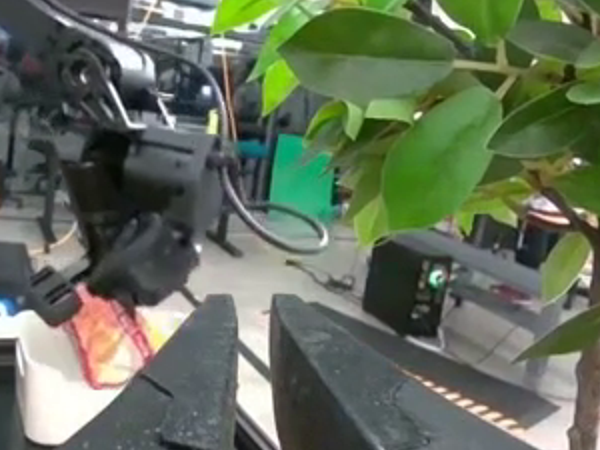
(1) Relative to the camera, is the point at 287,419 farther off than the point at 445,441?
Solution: Yes.
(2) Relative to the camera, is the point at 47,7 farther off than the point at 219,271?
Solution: No.
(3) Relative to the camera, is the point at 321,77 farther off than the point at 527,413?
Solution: No.
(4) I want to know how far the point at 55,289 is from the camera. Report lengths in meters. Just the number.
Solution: 0.517
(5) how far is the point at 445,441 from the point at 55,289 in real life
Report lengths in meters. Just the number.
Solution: 0.503
